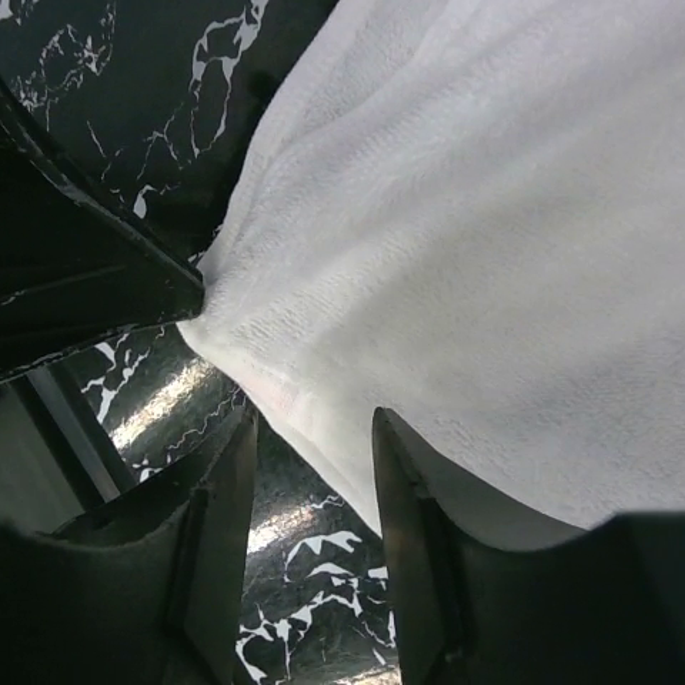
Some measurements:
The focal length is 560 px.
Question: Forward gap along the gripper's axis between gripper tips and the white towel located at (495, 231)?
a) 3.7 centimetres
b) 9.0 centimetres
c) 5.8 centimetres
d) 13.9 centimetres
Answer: a)

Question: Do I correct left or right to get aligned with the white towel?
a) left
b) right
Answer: b)

